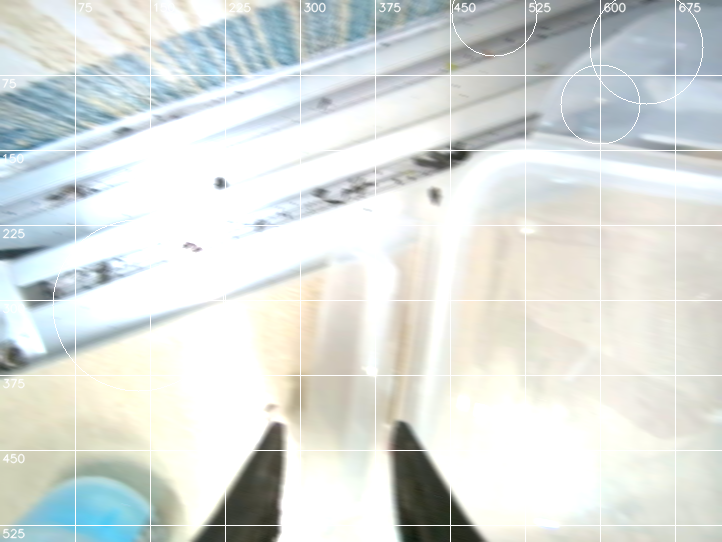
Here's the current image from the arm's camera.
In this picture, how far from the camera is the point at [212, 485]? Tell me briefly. The point at [212, 485] appears at a camera distance of 105mm.
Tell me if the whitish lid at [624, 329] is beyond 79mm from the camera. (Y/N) Y.
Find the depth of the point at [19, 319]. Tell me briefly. From the lens, the point at [19, 319] is about 103mm away.
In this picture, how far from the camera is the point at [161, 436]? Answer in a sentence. The distance from the camera to the point at [161, 436] comes out to 102mm.
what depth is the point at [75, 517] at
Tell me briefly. The camera is separated from the point at [75, 517] by 88mm.
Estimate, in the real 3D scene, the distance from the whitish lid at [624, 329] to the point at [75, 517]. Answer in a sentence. A string stretched from the whitish lid at [624, 329] to the point at [75, 517] would measure 183mm.
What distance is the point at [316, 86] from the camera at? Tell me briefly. The camera is separated from the point at [316, 86] by 128mm.
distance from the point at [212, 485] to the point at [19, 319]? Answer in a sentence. Going straight from the point at [212, 485] to the point at [19, 319] covers 92mm.
